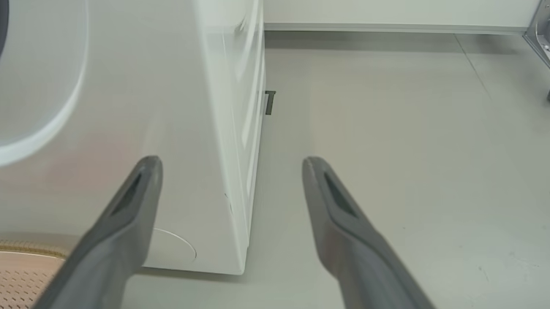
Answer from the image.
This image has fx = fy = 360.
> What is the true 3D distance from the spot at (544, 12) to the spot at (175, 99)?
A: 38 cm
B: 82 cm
B
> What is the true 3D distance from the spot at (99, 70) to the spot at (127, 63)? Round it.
2 cm
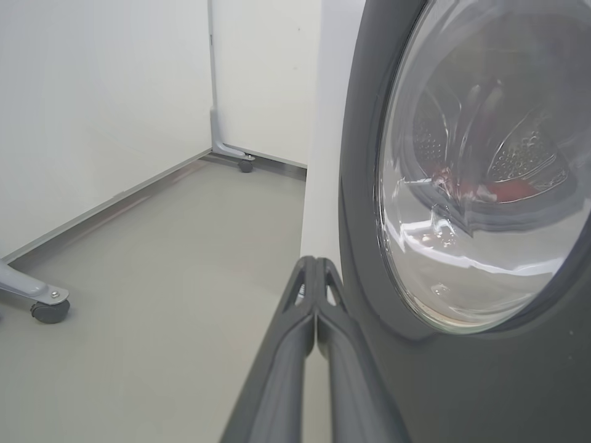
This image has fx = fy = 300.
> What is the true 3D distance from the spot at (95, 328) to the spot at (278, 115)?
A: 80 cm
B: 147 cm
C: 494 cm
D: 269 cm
A
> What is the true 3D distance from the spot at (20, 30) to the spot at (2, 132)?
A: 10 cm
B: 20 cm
B
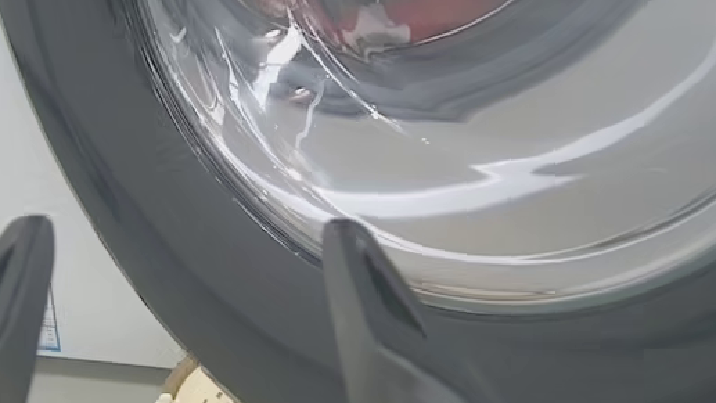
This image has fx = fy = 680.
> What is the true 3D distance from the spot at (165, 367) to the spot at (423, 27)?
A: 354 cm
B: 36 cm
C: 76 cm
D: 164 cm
B
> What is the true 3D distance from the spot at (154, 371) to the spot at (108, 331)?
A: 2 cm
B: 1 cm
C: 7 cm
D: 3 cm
C
